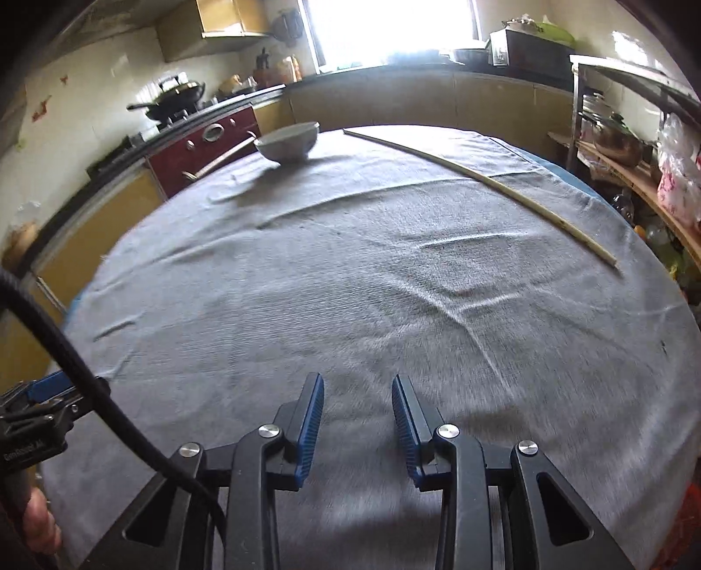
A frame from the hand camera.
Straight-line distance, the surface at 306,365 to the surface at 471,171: 29 centimetres.
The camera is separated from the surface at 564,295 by 15 centimetres.
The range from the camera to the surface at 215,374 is 16 centimetres.
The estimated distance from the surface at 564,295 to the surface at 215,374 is 25 centimetres.
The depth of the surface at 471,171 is 27 centimetres.
